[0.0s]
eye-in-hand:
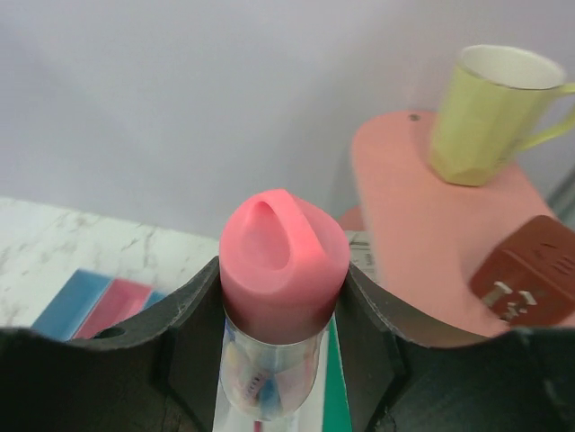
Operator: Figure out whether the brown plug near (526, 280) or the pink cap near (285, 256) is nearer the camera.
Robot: the pink cap
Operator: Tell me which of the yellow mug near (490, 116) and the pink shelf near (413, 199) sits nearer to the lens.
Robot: Going with the yellow mug.
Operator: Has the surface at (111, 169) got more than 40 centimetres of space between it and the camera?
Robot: yes
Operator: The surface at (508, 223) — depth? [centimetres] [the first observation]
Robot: It's 31.9 centimetres away.
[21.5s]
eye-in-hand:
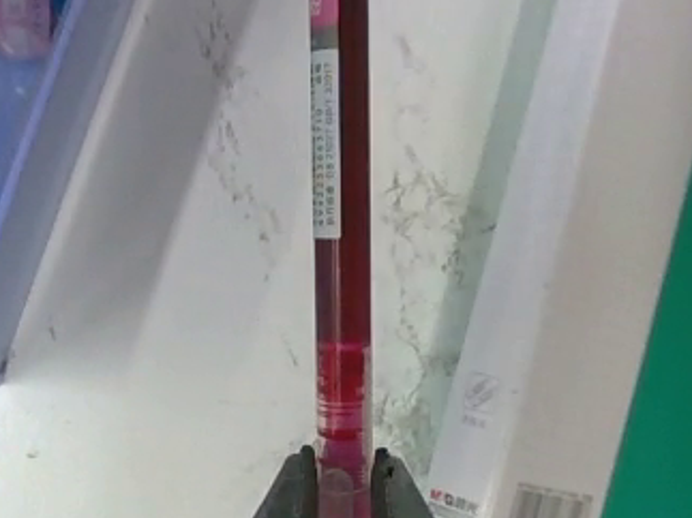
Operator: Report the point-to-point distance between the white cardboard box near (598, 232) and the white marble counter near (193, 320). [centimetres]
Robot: About 12.0 centimetres, straight-line.
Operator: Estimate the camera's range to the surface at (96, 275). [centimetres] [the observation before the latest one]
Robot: Around 60.3 centimetres.
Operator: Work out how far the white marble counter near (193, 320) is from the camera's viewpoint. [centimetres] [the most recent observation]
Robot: Depth: 25.2 centimetres.
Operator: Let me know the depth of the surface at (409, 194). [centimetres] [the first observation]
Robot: The depth is 34.0 centimetres.
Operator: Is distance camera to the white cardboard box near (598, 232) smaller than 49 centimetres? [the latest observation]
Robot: yes
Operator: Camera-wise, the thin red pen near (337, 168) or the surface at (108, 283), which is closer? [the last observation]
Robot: The thin red pen near (337, 168), it seems.
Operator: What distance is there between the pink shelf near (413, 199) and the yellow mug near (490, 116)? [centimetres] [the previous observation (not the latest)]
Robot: It's about 9.5 centimetres.
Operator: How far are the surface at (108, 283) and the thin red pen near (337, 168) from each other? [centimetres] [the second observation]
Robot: Around 13.8 centimetres, point to point.
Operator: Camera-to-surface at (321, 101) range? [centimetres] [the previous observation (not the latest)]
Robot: The depth is 47.0 centimetres.
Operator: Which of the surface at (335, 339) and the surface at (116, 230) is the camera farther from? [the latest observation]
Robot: My answer is the surface at (116, 230).
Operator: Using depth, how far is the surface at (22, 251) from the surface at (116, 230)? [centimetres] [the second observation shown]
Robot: Estimated: 4.3 centimetres.
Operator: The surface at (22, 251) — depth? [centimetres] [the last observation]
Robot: Roughly 21.1 centimetres.
